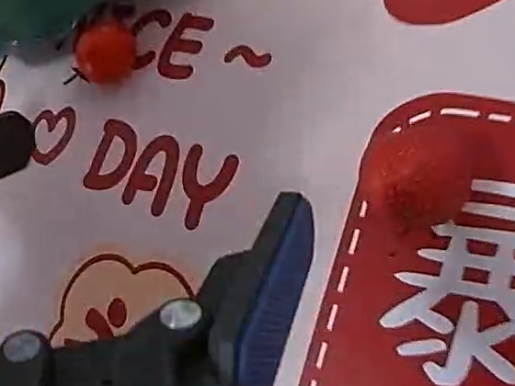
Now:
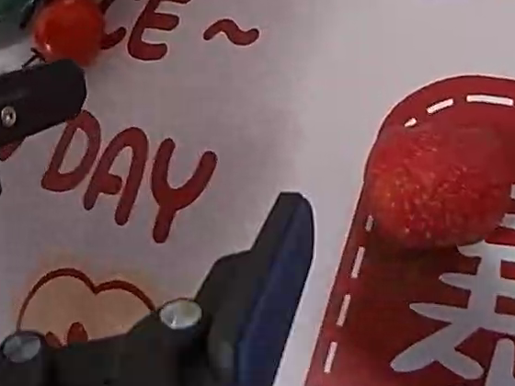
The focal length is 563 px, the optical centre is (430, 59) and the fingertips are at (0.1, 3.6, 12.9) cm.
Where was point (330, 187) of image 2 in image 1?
[329, 187]
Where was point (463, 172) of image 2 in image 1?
[436, 169]
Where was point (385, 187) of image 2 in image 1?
[375, 181]
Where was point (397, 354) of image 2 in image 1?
[385, 313]
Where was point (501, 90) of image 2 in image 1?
[469, 104]
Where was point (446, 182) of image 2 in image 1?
[423, 177]
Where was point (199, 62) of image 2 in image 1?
[220, 82]
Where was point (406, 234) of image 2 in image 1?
[391, 218]
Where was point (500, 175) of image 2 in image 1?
[465, 172]
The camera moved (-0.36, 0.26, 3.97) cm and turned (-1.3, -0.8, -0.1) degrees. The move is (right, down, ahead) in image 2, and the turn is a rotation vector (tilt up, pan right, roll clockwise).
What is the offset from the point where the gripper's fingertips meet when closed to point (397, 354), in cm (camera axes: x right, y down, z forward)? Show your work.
Same point in image 1: (385, 313)
Lens distortion: too large to triangulate
Estimated depth ≈ 12.7 cm
Right of the camera ≈ -0.8 cm
Down from the camera ≈ 7.4 cm
From the fingertips = (right, down, depth) - fingertips = (-0.8, 7.4, 12.7) - (0.1, 3.6, 12.9) = (-0.9, 3.8, -0.2) cm
Between the fingers? no
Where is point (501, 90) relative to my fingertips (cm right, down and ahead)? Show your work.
Same point in image 1: (469, 104)
Lens distortion: small
Corrected for the turn = (469, 104) rotated by (1.3, 0.8, 0.1) degrees = (477, 91)
Shift in x = 477 - 501 = -24 px
Pixels from centre = 477 - 430 = 47 px
Depth = (focal length × move right - pixels from centre × move ahead) / shift = (563 × (-0.36) - 47 × 3.97) / (-24) = (-202.68 - 186.59) / (-24) = -389.27 / (-24) = 16.2 cm
Right of the camera = (x - centre x) × depth / focal length = (501 - 430) × 16.2 / 563 = 2.0 cm
Down from the camera = (y - centre y) × depth / focal length = (90 - 59) × 16.2 / 563 = 0.9 cm
From the fingertips = (right, down, depth) - fingertips = (2.0, 0.9, 16.2) - (0.1, 3.6, 12.9) = (1.9, -2.7, 3.3) cm
Between the fingers? no
